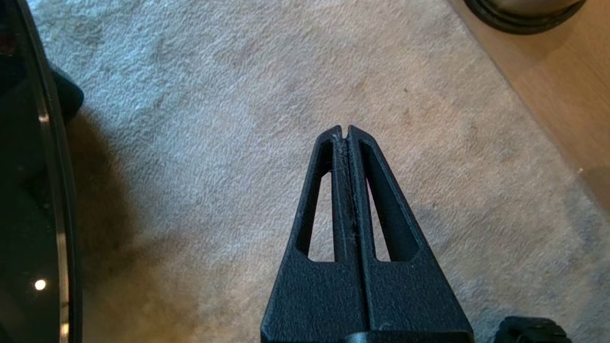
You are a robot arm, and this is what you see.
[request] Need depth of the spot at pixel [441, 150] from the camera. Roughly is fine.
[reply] 64 cm
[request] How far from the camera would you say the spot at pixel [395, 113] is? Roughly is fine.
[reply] 64 cm
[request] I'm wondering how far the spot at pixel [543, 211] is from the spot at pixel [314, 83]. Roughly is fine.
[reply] 43 cm
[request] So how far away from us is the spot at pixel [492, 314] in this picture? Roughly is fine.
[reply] 64 cm
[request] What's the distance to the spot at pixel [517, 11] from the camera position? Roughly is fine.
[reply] 61 cm
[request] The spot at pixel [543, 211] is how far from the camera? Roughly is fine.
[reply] 64 cm
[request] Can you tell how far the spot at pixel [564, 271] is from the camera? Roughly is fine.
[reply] 64 cm
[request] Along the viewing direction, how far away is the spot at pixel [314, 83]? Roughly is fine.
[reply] 64 cm
